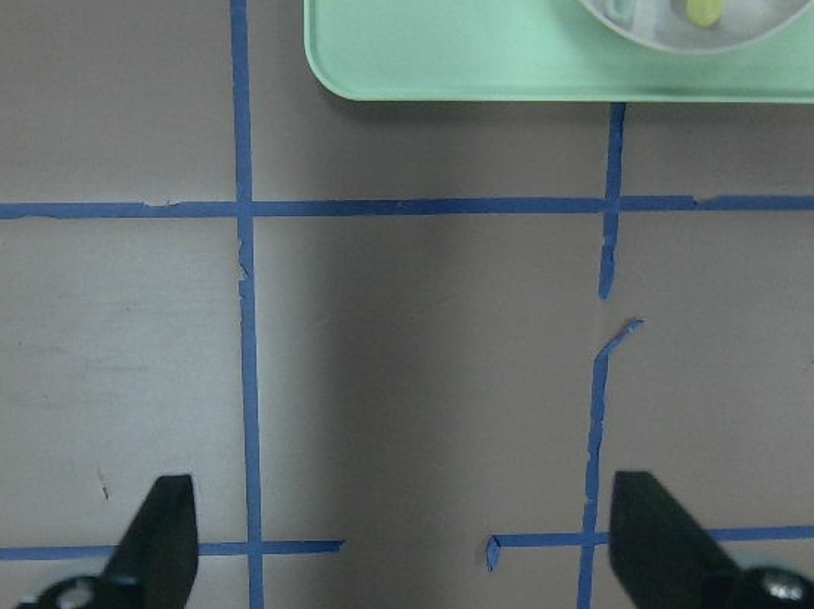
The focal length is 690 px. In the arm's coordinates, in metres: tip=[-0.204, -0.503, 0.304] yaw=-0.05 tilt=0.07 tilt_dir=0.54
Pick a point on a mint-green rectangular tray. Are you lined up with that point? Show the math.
Mint-green rectangular tray: at (393, 34)
Where the gripper would land: (354, 303)
Gap right in the picture ≈ 0.027 m
Gap up in the picture ≈ 0.167 m
Picture right, in the arm's axes = (cos(yaw), sin(yaw)) = (cos(-0.05), sin(-0.05)) = (0.999, -0.050)
Picture up, in the arm's axes = (-sin(yaw), cos(yaw)) = (0.050, 0.999)
Move = gap right · picture right + gap up · picture up = 0.027 · (0.999, -0.050) + 0.167 · (0.050, 0.999) = (0.035, 0.165) m
New position = tip + move = (-0.204, -0.503) + (0.035, 0.165) = (-0.169, -0.338) m
Distance to move = √(0.035² + 0.165²) = 0.169 m
Lined up (within 0.02 m)? 0.169 ≥ 0.02, so no
